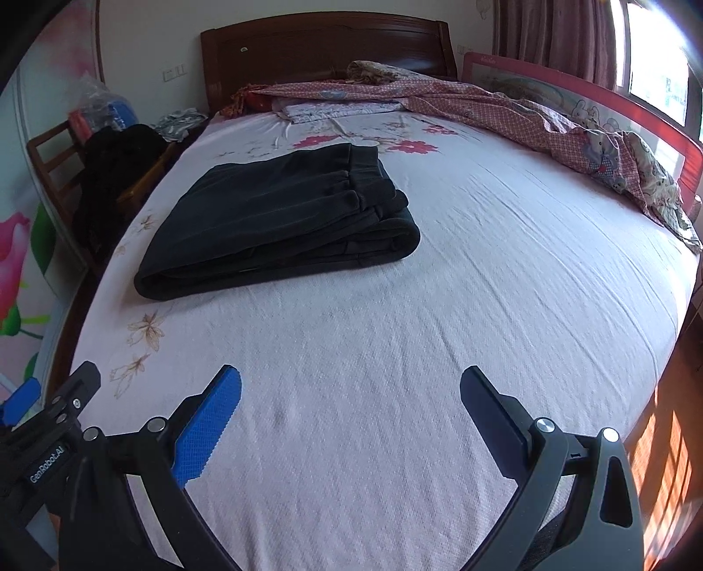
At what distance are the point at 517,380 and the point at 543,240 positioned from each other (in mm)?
218

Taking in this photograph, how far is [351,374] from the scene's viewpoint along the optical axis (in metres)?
0.185

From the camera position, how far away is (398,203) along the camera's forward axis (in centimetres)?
25.1

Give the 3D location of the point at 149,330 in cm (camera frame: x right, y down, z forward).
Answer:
(-19.8, 3.6, 21.0)

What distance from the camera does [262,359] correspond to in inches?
7.59

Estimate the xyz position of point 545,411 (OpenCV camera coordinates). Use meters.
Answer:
(0.144, 0.088, 0.150)

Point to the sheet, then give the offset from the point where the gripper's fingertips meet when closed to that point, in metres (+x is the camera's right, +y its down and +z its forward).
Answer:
[439,330], offset (0.068, -0.008, 0.077)

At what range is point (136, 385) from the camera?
0.561 ft

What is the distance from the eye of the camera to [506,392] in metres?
0.164

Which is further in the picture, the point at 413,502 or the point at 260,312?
the point at 260,312

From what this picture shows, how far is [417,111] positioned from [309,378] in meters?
1.006

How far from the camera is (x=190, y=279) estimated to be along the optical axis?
0.759 ft

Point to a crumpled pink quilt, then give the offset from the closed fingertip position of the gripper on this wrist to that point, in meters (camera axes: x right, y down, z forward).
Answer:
(527, 114), offset (0.536, -0.584, 0.434)

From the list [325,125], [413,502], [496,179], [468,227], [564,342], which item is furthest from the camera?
[325,125]

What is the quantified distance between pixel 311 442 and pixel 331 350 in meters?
0.070

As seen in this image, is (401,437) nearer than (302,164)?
Yes

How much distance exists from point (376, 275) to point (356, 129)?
0.568 metres

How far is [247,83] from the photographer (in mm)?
1190

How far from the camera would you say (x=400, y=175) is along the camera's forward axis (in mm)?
398
